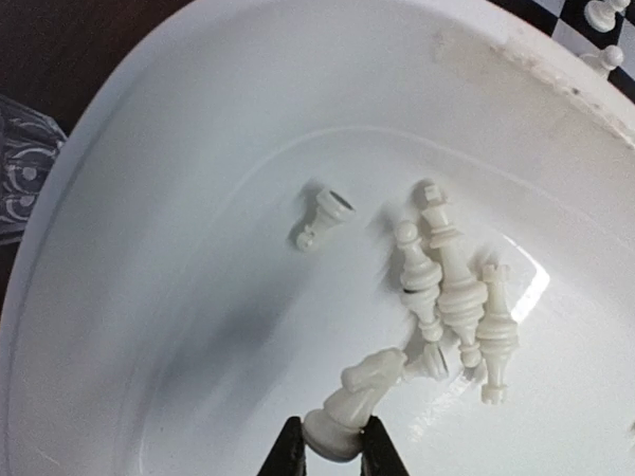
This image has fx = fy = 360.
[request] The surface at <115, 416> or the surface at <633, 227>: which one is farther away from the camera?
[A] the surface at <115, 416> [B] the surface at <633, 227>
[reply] [A] the surface at <115, 416>
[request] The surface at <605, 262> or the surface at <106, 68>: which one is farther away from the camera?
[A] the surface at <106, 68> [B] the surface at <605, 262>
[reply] [A] the surface at <106, 68>
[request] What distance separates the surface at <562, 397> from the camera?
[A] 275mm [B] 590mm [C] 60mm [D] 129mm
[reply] [D] 129mm
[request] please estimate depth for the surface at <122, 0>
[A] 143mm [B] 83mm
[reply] [A] 143mm
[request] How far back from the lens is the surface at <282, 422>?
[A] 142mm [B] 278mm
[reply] [A] 142mm
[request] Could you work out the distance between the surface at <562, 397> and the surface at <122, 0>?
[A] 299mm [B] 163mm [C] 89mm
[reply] [A] 299mm
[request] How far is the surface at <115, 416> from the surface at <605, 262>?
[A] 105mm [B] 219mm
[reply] [B] 219mm
